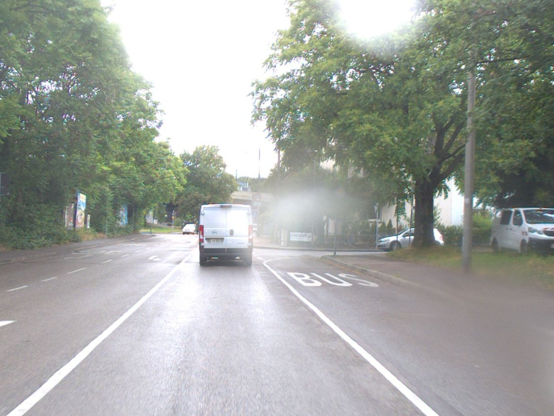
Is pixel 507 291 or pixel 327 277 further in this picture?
pixel 327 277

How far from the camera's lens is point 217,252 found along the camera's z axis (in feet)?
85.7

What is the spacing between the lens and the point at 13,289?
53.5ft

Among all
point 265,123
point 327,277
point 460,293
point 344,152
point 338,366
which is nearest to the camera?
point 338,366

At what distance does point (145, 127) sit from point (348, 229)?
15351 millimetres

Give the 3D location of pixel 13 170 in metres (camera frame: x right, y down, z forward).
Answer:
(-12.22, -1.66, 32.95)

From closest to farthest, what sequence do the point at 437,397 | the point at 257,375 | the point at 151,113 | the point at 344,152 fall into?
the point at 437,397
the point at 257,375
the point at 344,152
the point at 151,113

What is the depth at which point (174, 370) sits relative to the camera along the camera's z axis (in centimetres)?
752

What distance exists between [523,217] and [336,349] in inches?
771

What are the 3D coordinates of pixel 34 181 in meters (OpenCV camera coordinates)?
(-11.40, -1.20, 33.33)

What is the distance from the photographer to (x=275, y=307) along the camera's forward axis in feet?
45.0

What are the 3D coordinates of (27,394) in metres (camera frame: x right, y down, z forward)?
(-2.27, 1.62, 6.42)

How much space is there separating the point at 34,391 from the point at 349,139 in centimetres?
2583

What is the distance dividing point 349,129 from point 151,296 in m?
15.8

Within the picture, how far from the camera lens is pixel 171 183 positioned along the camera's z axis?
251 feet

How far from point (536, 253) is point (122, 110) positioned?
19927mm

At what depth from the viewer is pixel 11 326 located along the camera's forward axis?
35.0 ft

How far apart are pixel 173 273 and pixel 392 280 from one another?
23.3ft

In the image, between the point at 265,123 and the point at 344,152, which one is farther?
the point at 265,123

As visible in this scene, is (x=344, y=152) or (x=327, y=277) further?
(x=344, y=152)

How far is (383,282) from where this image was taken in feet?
65.7

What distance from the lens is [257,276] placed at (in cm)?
2123

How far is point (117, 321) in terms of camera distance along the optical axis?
1108cm
